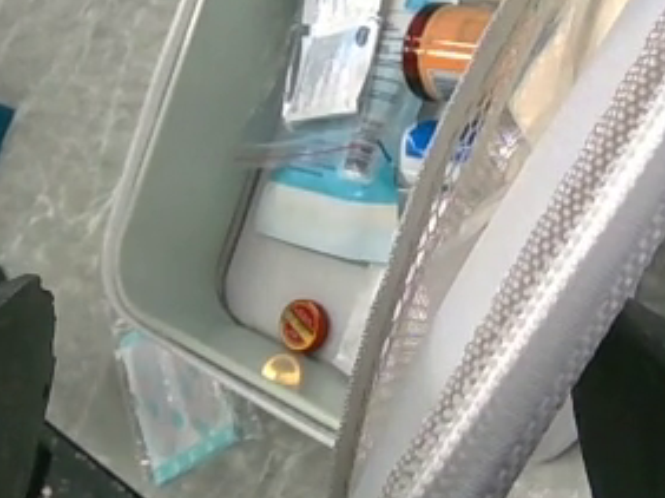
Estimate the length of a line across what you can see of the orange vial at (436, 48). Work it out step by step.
Physical span ≈ 4.2 cm
Endpoints: (416, 93), (457, 5)
Span in the image = sqrt((457 - 416)^2 + (93 - 5)^2) = 97 px
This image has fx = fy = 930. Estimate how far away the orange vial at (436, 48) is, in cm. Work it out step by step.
Distance = focal length * physical span / span in the image = 930 * 4.2 / 97 = 40.3 cm
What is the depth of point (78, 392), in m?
0.566
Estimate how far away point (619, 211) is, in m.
0.090
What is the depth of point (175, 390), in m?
0.514
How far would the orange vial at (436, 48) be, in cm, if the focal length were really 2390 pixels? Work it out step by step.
Distance = focal length * physical span / span in the image = 2390 * 4.2 / 97 = 103.5 cm
